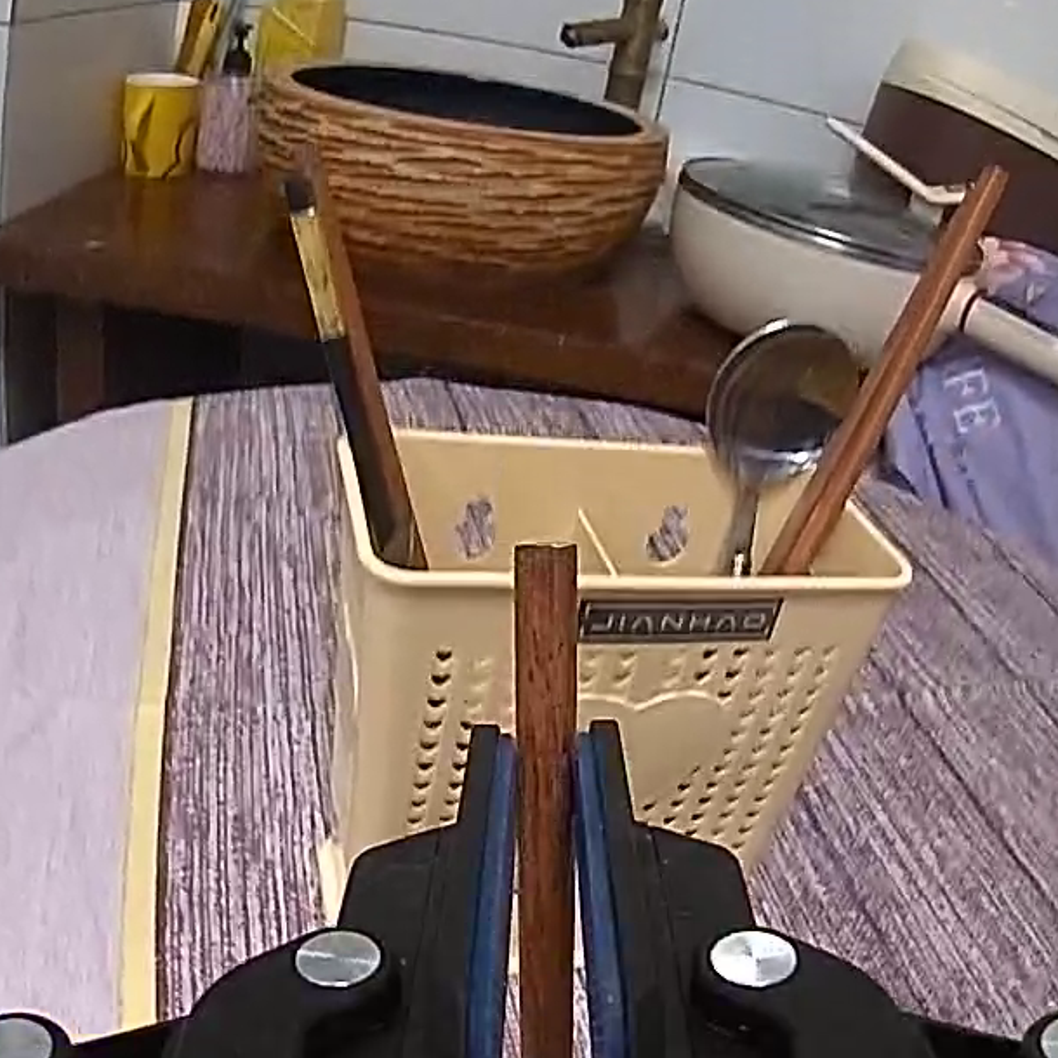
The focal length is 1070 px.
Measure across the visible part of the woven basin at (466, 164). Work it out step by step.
Actual size: about 34.8 cm
Edges: (259, 165), (656, 197)
Size in the image = sqrt((656 - 259)^2 + (197 - 165)^2) = 398 px
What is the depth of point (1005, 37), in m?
1.126
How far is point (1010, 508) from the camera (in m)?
0.817
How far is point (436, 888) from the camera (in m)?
0.094
